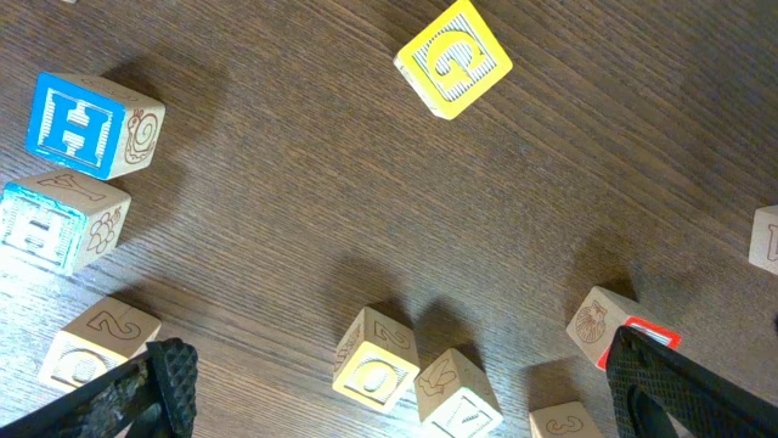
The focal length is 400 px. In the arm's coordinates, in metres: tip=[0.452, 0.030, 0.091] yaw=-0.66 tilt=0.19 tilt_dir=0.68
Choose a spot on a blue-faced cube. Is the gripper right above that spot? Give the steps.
Blue-faced cube: pixel (63, 211)
Spot straight below the gripper: (379, 234)
Gap right in the image ≈ -0.122 m
Gap up in the image ≈ 0.020 m
Image right, in the arm's axes = (cos(yaw), sin(yaw)) = (cos(-0.66), sin(-0.66)) = (0.790, -0.613)
Image up, in the arm's axes = (-sin(yaw), cos(yaw)) = (0.613, 0.790)
Move = gap right * image right + gap up * image up = -0.122 * (0.790, -0.613) + 0.020 * (0.613, 0.790) = (-0.084, 0.091) m
Target = tip + move = (0.452, 0.030) + (-0.084, 0.091) = (0.368, 0.121) m
Length of the move = sqrt((-0.084)^2 + 0.091^2) = 0.124 m
Lined up (within 0.02 m)? 0.124 >= 0.02, so no
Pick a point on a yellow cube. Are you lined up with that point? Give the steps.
Yellow cube: pixel (452, 62)
Spot straight below the gripper: (379, 234)
Gap right in the image ≈ 0.025 m
Gap up in the image ≈ 0.074 m
Image right, in the arm's axes = (cos(yaw), sin(yaw)) = (cos(-0.66), sin(-0.66)) = (0.790, -0.613)
Image up, in the arm's axes = (-sin(yaw), cos(yaw)) = (0.613, 0.790)
Move = gap right * image right + gap up * image up = 0.025 * (0.790, -0.613) + 0.074 * (0.613, 0.790) = (0.065, 0.043) m
Target = tip + move = (0.452, 0.030) + (0.065, 0.043) = (0.517, 0.073) m
Length of the move = sqrt(0.065^2 + 0.043^2) = 0.078 m
Lined up (within 0.02 m)? 0.078 >= 0.02, so no
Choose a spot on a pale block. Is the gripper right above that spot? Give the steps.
Pale block: pixel (106, 335)
Spot straight below the gripper: (379, 234)
Gap right in the image ≈ -0.121 m
Gap up in the image ≈ -0.040 m
Image right, in the arm's axes = (cos(yaw), sin(yaw)) = (cos(-0.66), sin(-0.66)) = (0.790, -0.613)
Image up, in the arm's axes = (-sin(yaw), cos(yaw)) = (0.613, 0.790)
Move = gap right * image right + gap up * image up = -0.121 * (0.790, -0.613) + (-0.040) * (0.613, 0.790) = (-0.120, 0.043) m
Target = tip + move = (0.452, 0.030) + (-0.120, 0.043) = (0.332, 0.073) m
Length of the move = sqrt((-0.120)^2 + 0.043^2) = 0.127 m
Lined up (within 0.02 m)? 0.127 >= 0.02, so no
